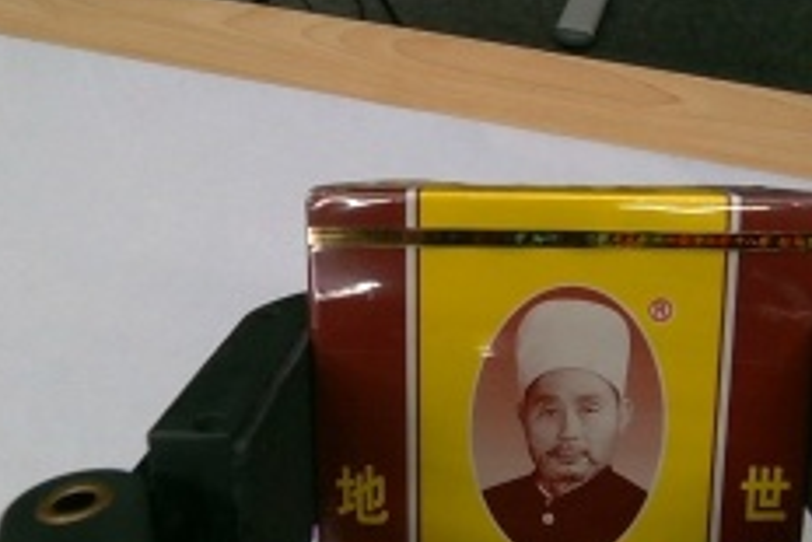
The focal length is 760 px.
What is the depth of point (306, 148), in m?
0.302
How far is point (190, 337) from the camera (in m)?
0.254
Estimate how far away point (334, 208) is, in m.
0.082
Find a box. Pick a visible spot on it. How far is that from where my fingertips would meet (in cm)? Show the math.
Where the fingertips would meet: pixel (552, 330), depth ≈ 11.2 cm
Box: pixel (568, 330), depth ≈ 8.4 cm
Forward = object depth − fingertip depth = 8.4 − 11.2 = -2.8 cm
Right of the fingertips ≈ 0.0 cm
Down from the fingertips ≈ -0.2 cm
Total distance = √(forward² + right² + down²) = √((-2.8)² + 0.0² + (-0.2)²) = 2.8 cm
